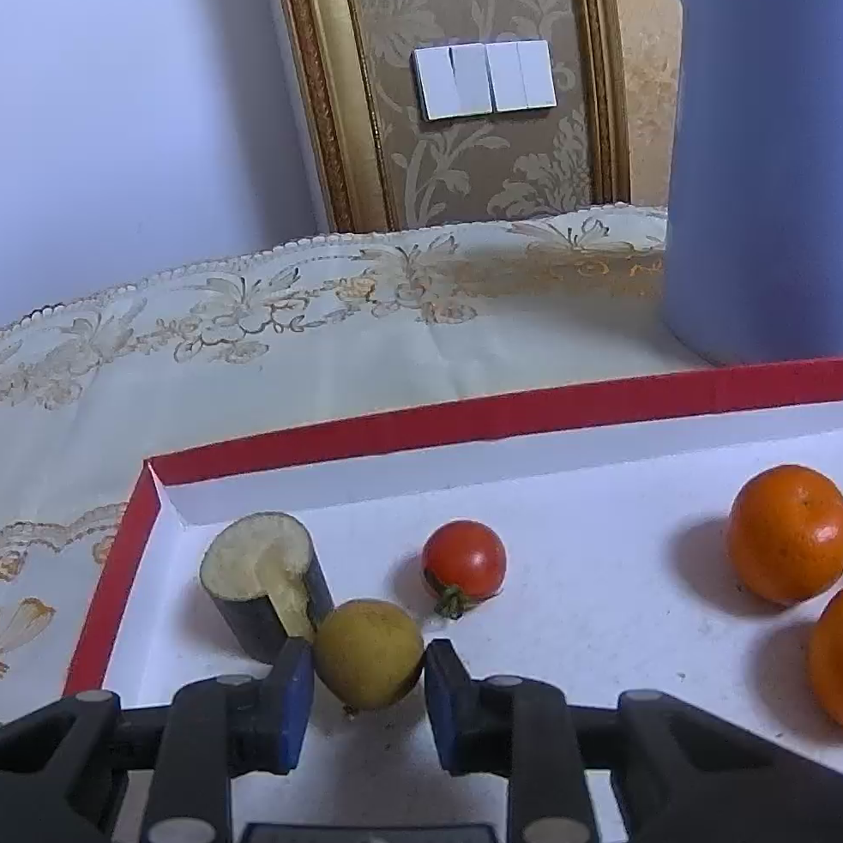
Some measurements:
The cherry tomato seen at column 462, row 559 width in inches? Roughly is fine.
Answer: 1 inch.
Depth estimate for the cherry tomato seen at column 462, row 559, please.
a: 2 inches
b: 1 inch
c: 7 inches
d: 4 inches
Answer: c
